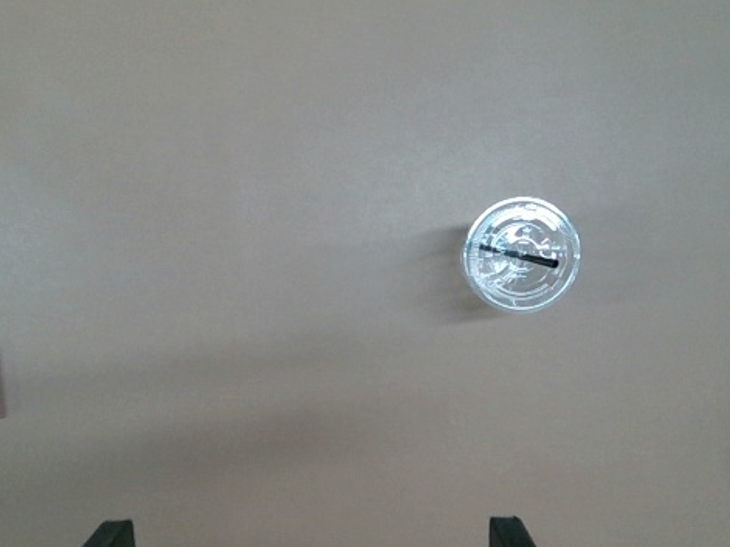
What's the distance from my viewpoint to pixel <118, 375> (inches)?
25.9 in
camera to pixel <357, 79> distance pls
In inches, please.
25.2 in
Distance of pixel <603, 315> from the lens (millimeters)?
648 mm
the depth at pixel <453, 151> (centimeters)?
64.3 cm
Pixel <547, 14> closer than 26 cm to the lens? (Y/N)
N
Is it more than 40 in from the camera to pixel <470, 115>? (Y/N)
N
